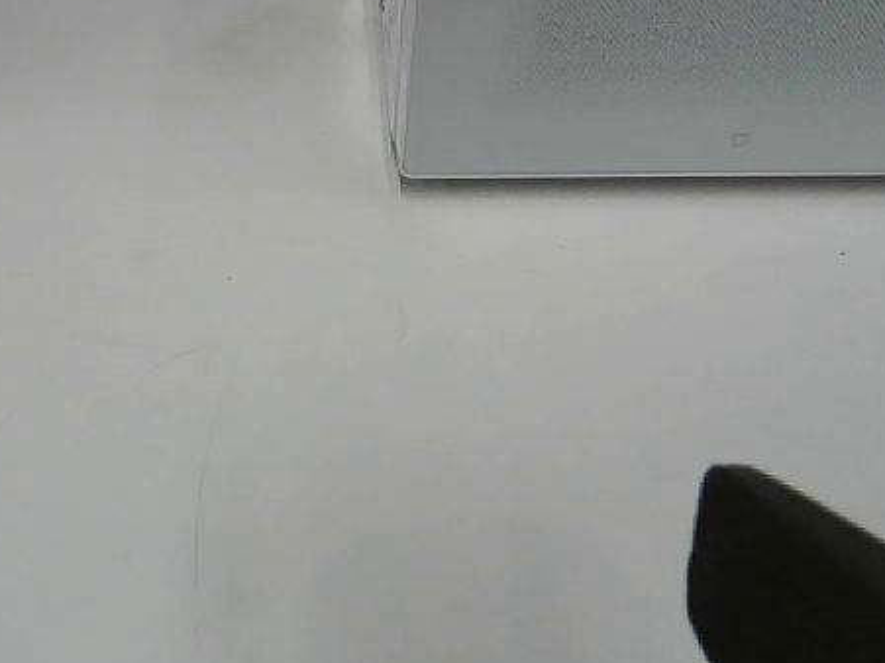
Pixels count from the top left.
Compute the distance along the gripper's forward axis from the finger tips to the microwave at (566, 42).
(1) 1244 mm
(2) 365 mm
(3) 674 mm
2
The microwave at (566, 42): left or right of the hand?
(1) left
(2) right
2
